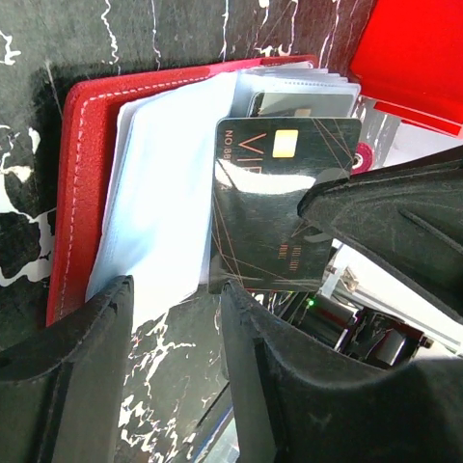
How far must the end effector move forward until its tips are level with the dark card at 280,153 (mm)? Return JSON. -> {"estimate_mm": 45}
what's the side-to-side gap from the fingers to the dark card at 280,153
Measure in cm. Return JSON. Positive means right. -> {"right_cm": 4.1}
